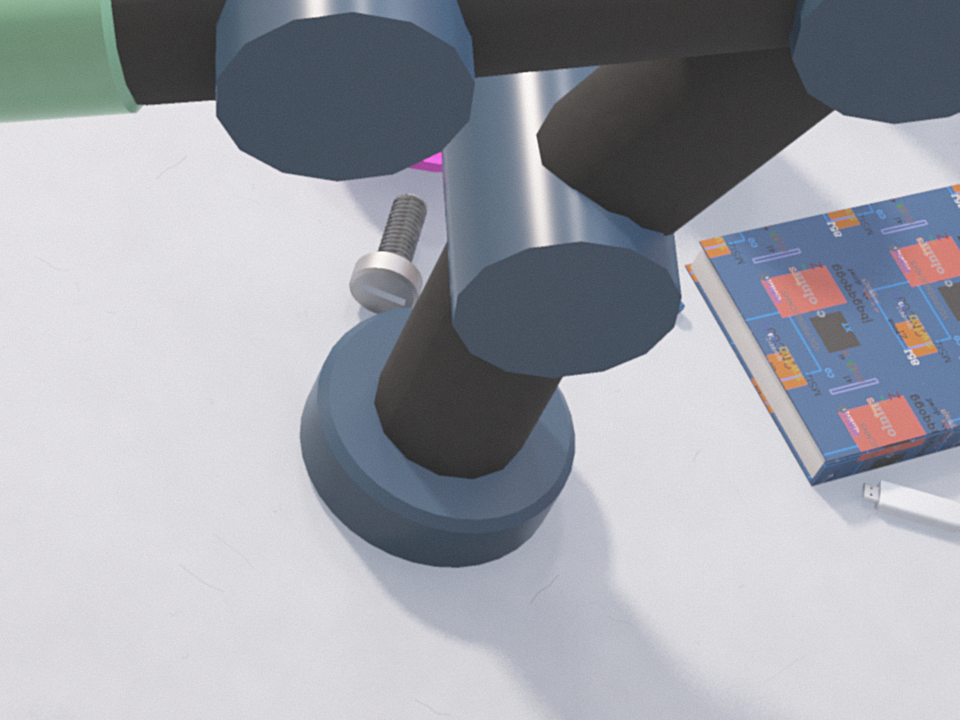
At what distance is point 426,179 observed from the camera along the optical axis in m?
1.409

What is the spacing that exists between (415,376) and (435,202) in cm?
17.7

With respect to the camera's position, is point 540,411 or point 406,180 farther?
point 406,180

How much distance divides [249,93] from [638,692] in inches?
14.72

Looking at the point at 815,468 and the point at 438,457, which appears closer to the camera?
the point at 438,457

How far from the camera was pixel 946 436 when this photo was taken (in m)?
1.398

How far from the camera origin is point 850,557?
1.359 meters

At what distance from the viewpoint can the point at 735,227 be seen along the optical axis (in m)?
1.450

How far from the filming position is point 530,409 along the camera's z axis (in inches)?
49.05

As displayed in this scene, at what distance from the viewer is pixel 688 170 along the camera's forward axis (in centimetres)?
112.1

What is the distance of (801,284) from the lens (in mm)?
1416

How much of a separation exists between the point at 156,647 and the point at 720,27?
0.352 metres

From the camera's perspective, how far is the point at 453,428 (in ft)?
4.094

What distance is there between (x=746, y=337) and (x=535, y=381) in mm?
200

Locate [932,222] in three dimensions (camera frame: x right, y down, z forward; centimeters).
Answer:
(21.0, -6.4, 146.4)

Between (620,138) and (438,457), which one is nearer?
(620,138)

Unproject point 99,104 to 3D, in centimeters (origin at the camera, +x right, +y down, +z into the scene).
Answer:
(-12.6, -8.5, 104.6)
